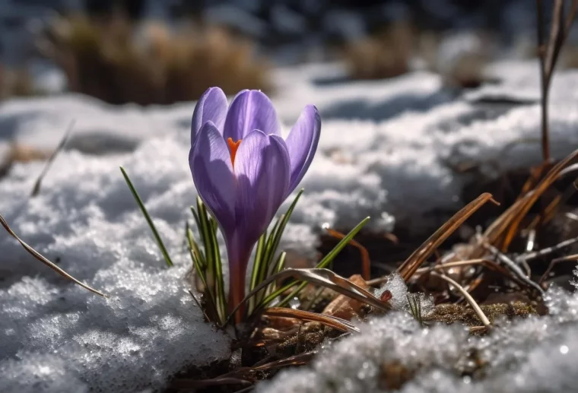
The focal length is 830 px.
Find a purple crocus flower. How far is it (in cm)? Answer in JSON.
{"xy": [246, 168], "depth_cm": 30.3}
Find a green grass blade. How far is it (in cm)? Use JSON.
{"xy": [212, 256], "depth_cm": 32.8}
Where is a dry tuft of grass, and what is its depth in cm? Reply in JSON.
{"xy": [150, 59], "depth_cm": 122.4}
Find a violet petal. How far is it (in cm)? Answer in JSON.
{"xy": [259, 182], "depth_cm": 30.3}
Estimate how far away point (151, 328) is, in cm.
31.7
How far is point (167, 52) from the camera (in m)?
1.231
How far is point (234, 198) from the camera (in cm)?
30.6
